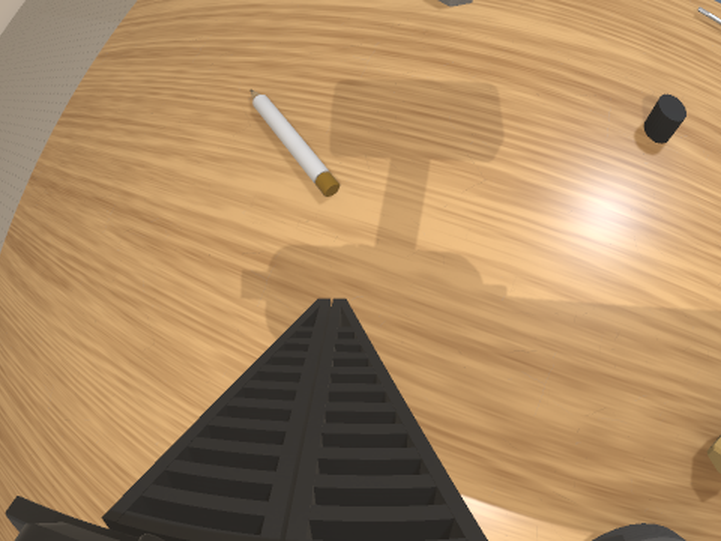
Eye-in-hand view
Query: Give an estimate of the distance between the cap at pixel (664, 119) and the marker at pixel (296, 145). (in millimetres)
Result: 237mm
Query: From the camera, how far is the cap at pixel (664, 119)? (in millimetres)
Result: 187mm
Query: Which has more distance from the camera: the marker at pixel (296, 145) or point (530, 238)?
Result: the marker at pixel (296, 145)
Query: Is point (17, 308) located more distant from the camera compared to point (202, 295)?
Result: yep
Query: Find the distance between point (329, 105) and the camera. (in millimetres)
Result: 271mm
